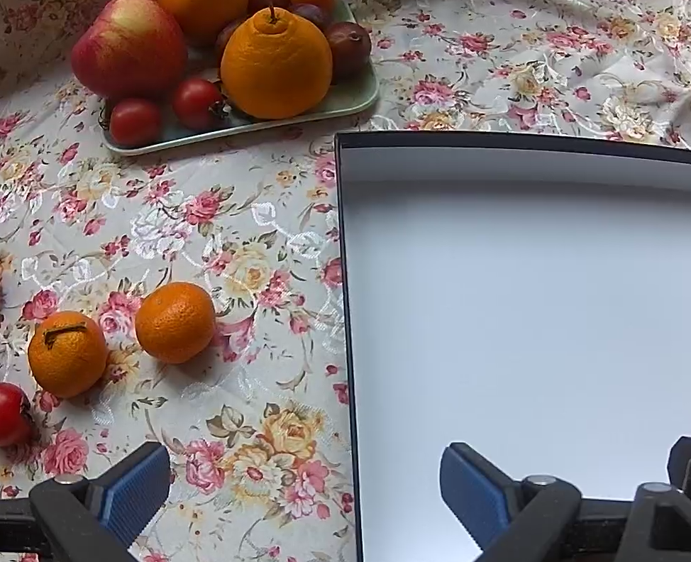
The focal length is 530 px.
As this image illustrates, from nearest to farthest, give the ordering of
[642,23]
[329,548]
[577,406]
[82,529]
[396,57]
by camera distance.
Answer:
[82,529] → [329,548] → [577,406] → [396,57] → [642,23]

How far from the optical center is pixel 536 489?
0.095 metres

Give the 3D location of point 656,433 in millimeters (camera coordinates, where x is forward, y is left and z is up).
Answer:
(244, -171, -78)

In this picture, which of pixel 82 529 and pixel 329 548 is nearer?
pixel 82 529

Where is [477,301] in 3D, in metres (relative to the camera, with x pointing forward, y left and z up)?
(0.274, -0.070, -0.010)

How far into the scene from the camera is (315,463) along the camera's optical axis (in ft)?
0.781

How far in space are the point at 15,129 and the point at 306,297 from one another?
0.266 metres

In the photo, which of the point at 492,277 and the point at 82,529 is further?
the point at 492,277

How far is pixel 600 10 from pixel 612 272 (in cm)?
26.3

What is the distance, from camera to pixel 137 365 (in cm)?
25.7

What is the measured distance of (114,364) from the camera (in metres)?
0.257

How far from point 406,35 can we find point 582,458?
1.035 ft

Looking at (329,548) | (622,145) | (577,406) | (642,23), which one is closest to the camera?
(329,548)

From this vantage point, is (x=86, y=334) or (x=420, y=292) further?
(x=420, y=292)

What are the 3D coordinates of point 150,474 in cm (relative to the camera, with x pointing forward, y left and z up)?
(11.7, 4.7, -4.7)

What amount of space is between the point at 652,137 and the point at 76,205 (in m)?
0.399

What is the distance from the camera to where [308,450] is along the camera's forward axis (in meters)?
0.241

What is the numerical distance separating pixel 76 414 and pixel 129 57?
0.694 feet

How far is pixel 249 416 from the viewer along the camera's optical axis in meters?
0.247

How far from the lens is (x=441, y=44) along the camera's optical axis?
1.217ft

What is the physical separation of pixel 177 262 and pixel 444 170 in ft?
0.522

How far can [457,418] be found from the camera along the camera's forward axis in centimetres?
24.8

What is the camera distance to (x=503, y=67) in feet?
1.174
